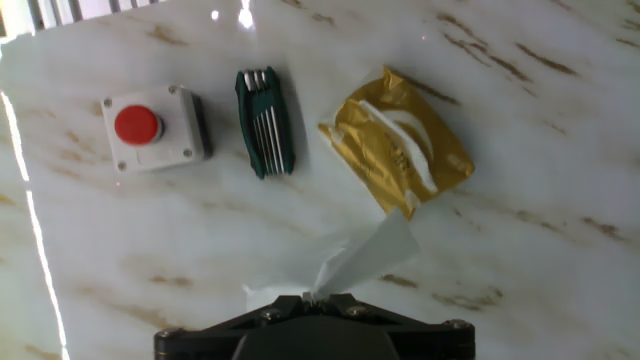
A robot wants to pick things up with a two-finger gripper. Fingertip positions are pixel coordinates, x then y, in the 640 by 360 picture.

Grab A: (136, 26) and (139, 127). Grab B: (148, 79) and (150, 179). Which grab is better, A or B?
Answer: B

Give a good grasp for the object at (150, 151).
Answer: [[98, 140], [200, 119]]

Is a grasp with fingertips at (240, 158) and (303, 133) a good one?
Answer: Yes

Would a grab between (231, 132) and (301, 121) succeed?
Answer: Yes

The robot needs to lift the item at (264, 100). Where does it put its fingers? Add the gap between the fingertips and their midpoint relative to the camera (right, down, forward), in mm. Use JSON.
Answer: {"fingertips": [[233, 130], [298, 117]], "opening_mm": 68, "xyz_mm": [-58, -53, 457]}

